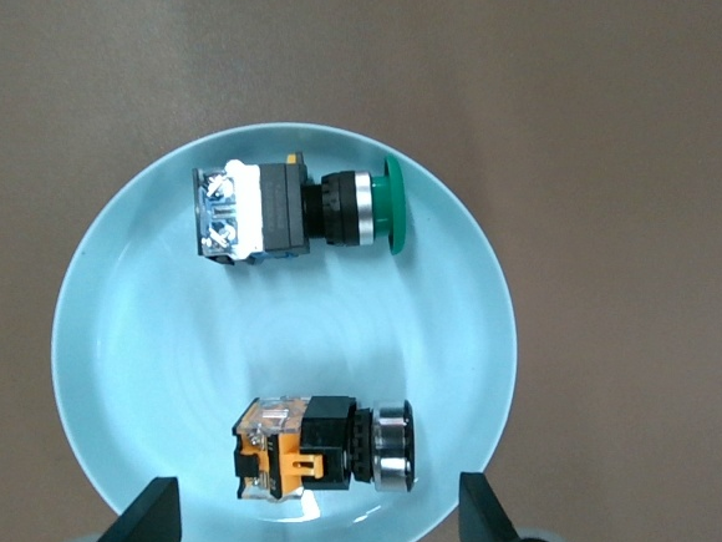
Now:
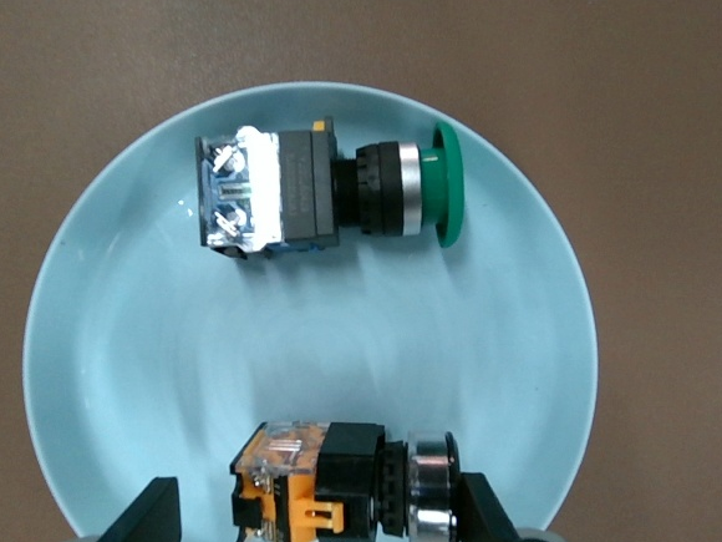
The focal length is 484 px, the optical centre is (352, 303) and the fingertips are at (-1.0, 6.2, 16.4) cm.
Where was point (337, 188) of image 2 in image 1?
[307, 209]
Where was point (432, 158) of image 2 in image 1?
[381, 184]
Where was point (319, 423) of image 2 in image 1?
[302, 397]
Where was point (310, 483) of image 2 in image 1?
[296, 440]
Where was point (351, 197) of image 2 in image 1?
[318, 215]
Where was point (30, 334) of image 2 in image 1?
[57, 328]
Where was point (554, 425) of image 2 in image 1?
[486, 398]
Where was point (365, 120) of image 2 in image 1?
[329, 152]
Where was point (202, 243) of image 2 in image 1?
[198, 253]
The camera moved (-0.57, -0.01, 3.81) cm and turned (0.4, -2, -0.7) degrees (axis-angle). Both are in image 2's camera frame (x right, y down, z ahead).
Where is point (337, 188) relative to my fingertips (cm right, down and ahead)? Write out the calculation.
Match in image 1: (307, 209)
Lens distortion: small
Corrected for the turn = (307, 209) rotated by (-0.4, 2, 0.7) degrees = (325, 212)
Shift in y = 212 − 188 = 24 px
Pixels from centre = 212 − 303 = -91 px
Depth = (focal length × move down − pixels from centre × move ahead) ÷ shift = (484 × (-0.01) − (-91) × 3.81) ÷ 24 = (-4.84 − (-346.71)) ÷ 24 = 341.87 ÷ 24 = 14.2 cm
Right of the camera = (x − centre x) × depth ÷ focal length = (337 − 352) × 14.2 ÷ 484 = -0.4 cm
Down from the camera = (y − centre y) × depth ÷ focal length = (188 − 303) × 14.2 ÷ 484 = -3.4 cm
From the fingertips = (right, down, depth) − fingertips = (-0.4, -3.4, 14.2) − (-1.0, 6.2, 16.4) = (0.6, -9.6, -2.2) cm
Would the fingertips close on that exact spot? no
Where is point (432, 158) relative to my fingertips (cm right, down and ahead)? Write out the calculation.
Match in image 1: (381, 184)
Lens distortion: small
Corrected for the turn = (381, 184) rotated by (-0.4, 2, 0.7) degrees = (399, 188)
Shift in x = 399 − 432 = -33 px
Pixels from centre = 399 − 352 = 47 px
Depth = (focal length × move right − pixels from centre × move ahead) ÷ shift = (484 × (-0.57) − 47 × 3.81) ÷ (-33) = (-275.88 − 179.07) ÷ (-33) = -454.95 ÷ (-33) = 13.8 cm
Right of the camera = (x − centre x) × depth ÷ focal length = (432 − 352) × 13.8 ÷ 484 = 2.3 cm
Down from the camera = (y − centre y) × depth ÷ focal length = (158 − 303) × 13.8 ÷ 484 = -4.1 cm
From the fingertips = (right, down, depth) − fingertips = (2.3, -4.1, 13.8) − (-1.0, 6.2, 16.4) = (3.3, -10.3, -2.6) cm
Would the fingertips close on that exact spot? no
